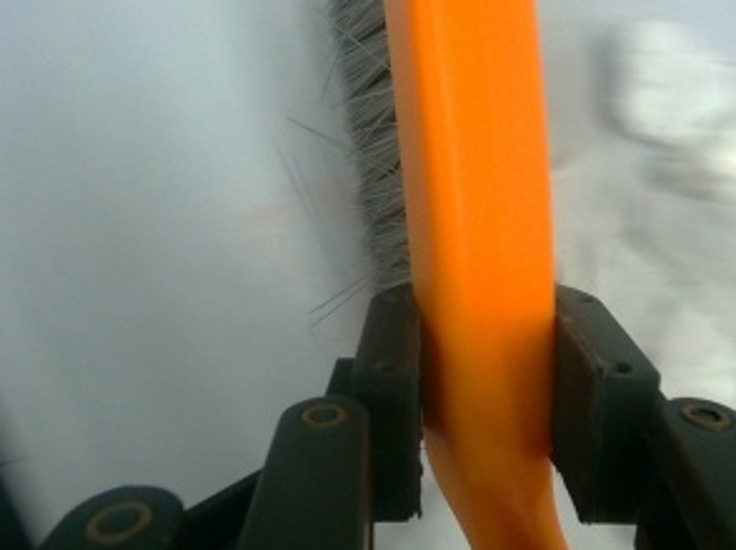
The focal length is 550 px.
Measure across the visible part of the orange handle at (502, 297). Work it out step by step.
True size: about 2.2 cm
Opposite edges: (419, 304), (551, 293)
Size in pixels = sqrt((551 - 419)^2 + (304 - 293)^2) = 132 px
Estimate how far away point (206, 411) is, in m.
0.15
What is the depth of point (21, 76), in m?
0.15
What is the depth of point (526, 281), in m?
0.09
